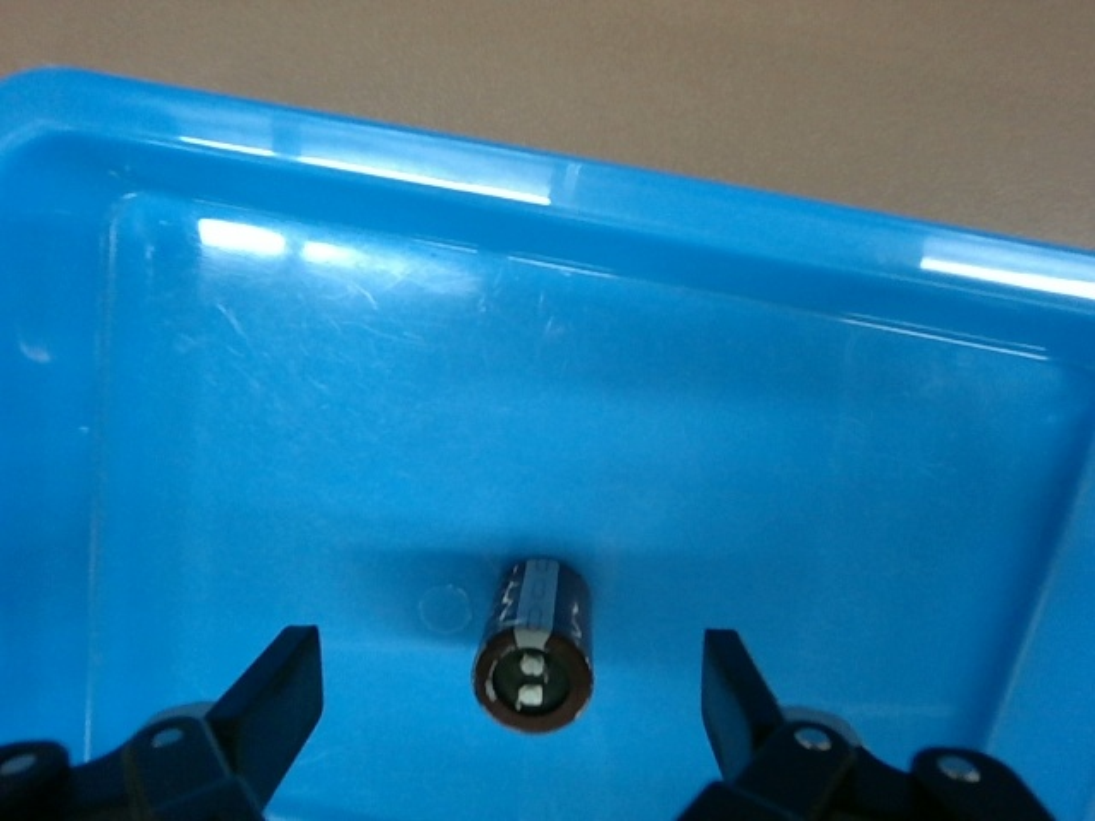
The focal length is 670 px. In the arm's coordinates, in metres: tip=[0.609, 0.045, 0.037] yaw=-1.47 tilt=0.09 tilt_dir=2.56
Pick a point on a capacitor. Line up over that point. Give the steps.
Capacitor: at (532, 647)
Spot straight below the gripper: (511, 668)
Offset right in the picture ≈ 0.006 m
Offset up in the picture ≈ 0.007 m
Picture right, in the arm's axes = (cos(yaw), sin(yaw)) = (cos(-1.47), sin(-1.47)) = (0.101, -0.995)
Picture up, in the arm's axes = (-sin(yaw), cos(yaw)) = (0.995, 0.101)
Move = offset right * picture right + offset up * picture up = 0.006 * (0.101, -0.995) + 0.007 * (0.995, 0.101) = (0.008, -0.005) m
Goal = tip + move = (0.609, 0.045) + (0.008, -0.005) = (0.617, 0.040) m
Distance to move = sqrt(0.008^2 + (-0.005)^2) = 0.009 m
Lined up to begin with (within 0.02 m)? 0.009 < 0.02, so yes
